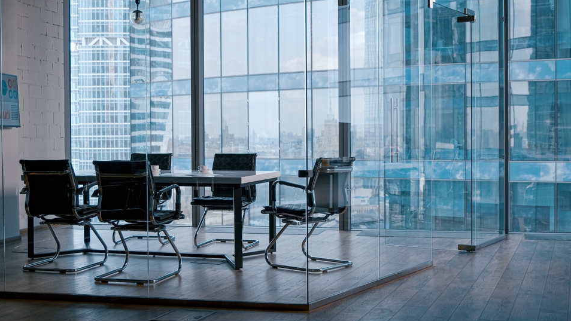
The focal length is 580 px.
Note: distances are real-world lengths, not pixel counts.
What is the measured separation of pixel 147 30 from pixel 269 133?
112cm

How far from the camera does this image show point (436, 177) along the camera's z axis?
18.0 feet

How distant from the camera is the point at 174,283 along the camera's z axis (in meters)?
4.14

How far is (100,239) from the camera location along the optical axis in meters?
4.21

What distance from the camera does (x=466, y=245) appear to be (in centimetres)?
584

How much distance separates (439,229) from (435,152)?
2.64 feet

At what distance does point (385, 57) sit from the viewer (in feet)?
14.8

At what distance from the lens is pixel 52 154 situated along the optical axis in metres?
4.18

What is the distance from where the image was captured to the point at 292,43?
3916mm

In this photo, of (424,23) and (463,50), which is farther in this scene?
(463,50)

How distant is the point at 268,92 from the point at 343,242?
4.03ft

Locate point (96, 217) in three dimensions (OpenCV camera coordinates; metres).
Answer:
(-1.41, 0.42, 4.35)

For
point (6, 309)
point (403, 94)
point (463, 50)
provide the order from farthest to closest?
point (463, 50), point (403, 94), point (6, 309)

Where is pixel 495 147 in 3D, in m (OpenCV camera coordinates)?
(2.31, -0.14, 6.40)

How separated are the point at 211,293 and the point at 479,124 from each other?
363cm

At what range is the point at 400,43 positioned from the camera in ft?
15.6

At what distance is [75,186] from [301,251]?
1.81 meters

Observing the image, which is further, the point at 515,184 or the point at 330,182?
the point at 515,184

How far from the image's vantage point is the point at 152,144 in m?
4.01

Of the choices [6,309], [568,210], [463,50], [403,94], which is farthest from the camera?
[568,210]

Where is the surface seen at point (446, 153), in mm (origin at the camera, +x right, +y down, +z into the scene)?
(1622, -72, 5858)

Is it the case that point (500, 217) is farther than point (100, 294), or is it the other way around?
point (500, 217)

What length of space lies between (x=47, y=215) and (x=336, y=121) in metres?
2.27
